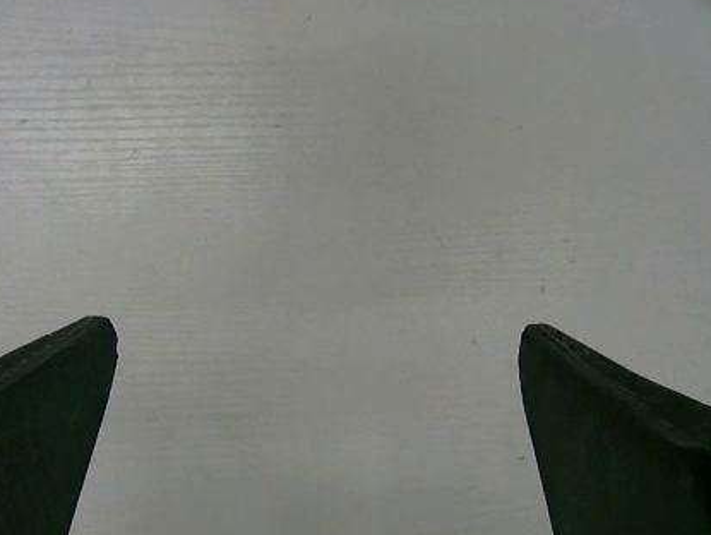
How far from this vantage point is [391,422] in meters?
0.282

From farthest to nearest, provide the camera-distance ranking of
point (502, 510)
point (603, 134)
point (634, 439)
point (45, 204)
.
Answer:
point (603, 134), point (502, 510), point (45, 204), point (634, 439)

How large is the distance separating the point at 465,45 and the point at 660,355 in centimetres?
16.7

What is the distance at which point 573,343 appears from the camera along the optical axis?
5.07 inches

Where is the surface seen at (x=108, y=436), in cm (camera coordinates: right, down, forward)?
(-9.7, 6.6, 26.1)

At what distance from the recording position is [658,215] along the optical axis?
31.4 cm

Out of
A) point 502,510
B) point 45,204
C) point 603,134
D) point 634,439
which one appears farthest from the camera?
point 603,134

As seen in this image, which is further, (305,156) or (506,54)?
(506,54)

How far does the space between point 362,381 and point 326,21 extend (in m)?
0.157

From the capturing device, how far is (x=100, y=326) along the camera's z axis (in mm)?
143

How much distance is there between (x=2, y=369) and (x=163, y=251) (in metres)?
0.167

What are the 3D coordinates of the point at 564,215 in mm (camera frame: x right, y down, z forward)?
(94, -24, 305)

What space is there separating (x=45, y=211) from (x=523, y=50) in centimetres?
22.0

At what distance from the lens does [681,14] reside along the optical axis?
0.325 metres

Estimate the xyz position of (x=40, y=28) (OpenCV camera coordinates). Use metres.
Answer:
(-0.130, -0.098, 0.269)

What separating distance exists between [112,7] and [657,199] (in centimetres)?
25.7

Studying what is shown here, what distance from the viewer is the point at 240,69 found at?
0.928 ft

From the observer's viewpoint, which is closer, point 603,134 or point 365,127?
point 365,127

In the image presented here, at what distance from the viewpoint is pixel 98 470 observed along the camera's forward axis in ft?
0.851

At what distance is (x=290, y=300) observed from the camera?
27.9 centimetres

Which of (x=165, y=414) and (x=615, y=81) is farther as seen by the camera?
(x=615, y=81)

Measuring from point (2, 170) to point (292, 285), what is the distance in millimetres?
125

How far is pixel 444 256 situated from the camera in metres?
0.293
